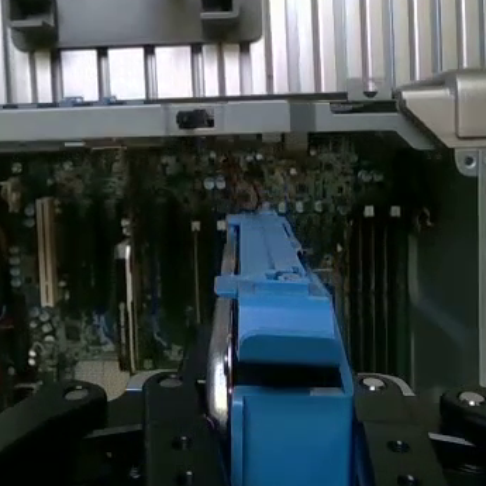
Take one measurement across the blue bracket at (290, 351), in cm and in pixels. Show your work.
Actual span ≈ 2.0 cm
Endpoints: (235, 356), (343, 347)
Span in the image = sqrt((343 - 235)^2 + (356 - 347)^2) = 108 px
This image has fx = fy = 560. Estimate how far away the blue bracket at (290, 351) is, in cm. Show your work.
Distance from the camera = focal length * actual span / span in the image = 560 * 2.0 / 108 = 10.4 cm
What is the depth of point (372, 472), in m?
0.084
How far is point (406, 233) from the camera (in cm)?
44.8
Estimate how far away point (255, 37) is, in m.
0.450
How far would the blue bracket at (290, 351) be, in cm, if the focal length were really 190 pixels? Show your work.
Distance from the camera = focal length * actual span / span in the image = 190 * 2.0 / 108 = 3.5 cm
